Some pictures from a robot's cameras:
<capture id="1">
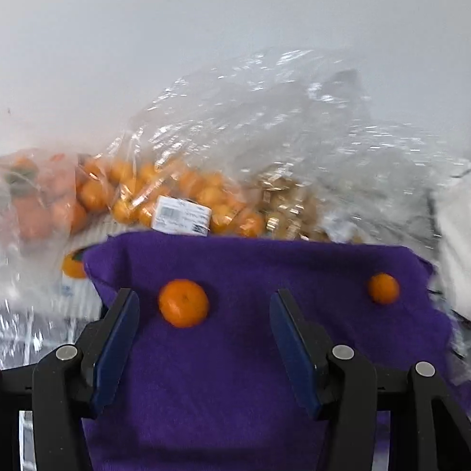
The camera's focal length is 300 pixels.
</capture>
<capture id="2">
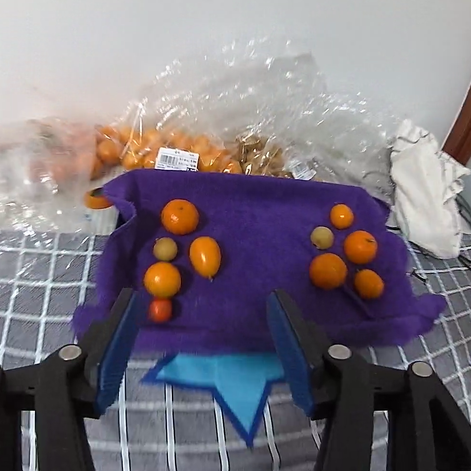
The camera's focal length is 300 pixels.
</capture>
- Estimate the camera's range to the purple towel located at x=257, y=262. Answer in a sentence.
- The depth is 31.9 cm.
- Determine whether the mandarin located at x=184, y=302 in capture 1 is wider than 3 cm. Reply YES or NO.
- YES
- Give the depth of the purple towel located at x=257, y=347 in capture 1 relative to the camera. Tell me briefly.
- About 24.0 cm.
